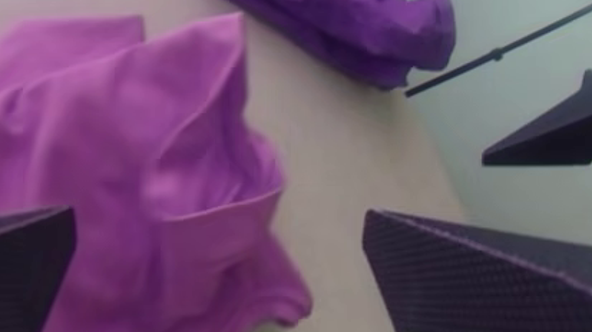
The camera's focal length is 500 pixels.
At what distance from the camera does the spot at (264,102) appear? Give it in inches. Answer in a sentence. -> The camera is separated from the spot at (264,102) by 15.8 inches.
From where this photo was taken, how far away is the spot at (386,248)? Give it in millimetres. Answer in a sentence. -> The distance between the lens and the spot at (386,248) is 105 millimetres.
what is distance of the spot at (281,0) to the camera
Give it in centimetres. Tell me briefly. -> The spot at (281,0) sits 41.0 centimetres from the camera.
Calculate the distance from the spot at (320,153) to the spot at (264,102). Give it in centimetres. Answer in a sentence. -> The direct distance between the spot at (320,153) and the spot at (264,102) works out to 7.4 centimetres.
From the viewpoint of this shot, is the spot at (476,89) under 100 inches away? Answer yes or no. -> yes
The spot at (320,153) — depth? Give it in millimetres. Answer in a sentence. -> Relative to the camera, the spot at (320,153) sits at a depth of 439 millimetres.
